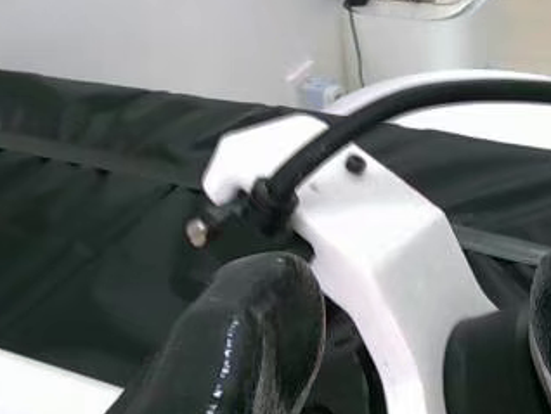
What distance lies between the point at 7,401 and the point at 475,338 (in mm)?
201

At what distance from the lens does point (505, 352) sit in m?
0.135

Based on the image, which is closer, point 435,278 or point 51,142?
point 435,278

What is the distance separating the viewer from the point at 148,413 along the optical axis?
65 mm

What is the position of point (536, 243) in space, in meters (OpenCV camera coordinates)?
(0.128, 0.018, 0.333)

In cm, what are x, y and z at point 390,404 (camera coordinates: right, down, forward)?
(2.3, 4.0, 14.0)

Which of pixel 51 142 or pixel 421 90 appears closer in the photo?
pixel 421 90

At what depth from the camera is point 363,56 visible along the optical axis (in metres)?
1.108

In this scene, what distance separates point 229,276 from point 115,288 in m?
0.273

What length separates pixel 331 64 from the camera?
1.116 metres

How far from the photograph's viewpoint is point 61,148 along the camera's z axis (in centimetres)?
49.5

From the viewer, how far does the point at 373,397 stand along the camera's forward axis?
0.473 feet

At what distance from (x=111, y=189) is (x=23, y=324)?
12.0 centimetres

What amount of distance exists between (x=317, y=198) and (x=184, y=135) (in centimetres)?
34.2

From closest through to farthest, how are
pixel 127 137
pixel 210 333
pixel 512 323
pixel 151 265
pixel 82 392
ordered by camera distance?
pixel 210 333, pixel 512 323, pixel 82 392, pixel 151 265, pixel 127 137

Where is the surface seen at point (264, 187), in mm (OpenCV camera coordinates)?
(-2, -4, 144)

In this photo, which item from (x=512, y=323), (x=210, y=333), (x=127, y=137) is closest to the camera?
(x=210, y=333)

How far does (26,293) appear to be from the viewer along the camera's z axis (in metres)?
0.357

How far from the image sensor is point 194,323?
0.249 ft

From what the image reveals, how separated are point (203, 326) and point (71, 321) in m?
0.273

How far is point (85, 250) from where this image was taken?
1.261ft

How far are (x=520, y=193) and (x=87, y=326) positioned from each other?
0.232 metres

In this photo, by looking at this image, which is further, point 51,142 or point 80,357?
point 51,142
